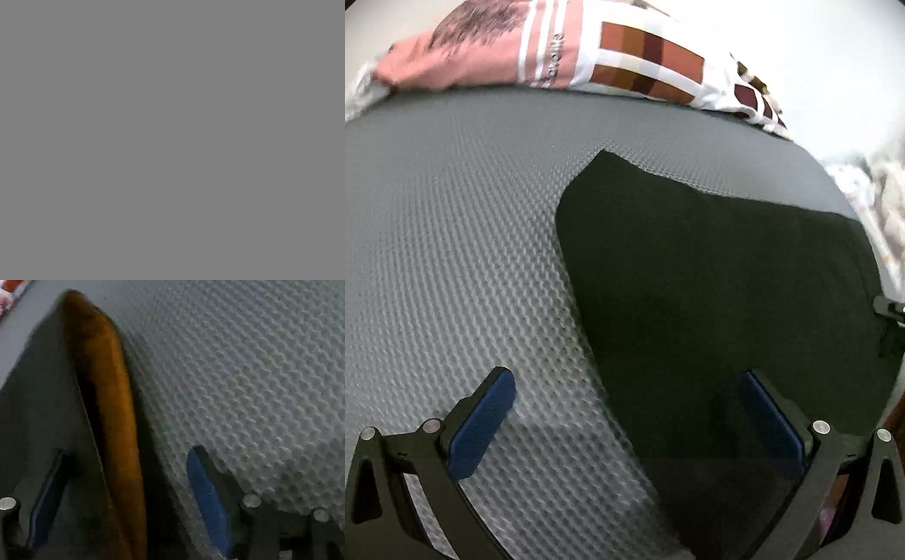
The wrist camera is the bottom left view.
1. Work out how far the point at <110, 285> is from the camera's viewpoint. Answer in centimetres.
19.8 centimetres.
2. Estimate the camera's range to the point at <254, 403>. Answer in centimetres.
11.5 centimetres.
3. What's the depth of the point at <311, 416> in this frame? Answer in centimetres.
9.9 centimetres.
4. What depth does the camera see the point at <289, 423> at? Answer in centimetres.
10.4 centimetres.
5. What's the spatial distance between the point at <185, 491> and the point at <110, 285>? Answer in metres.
0.185 metres.
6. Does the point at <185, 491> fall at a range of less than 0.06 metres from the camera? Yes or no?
No.
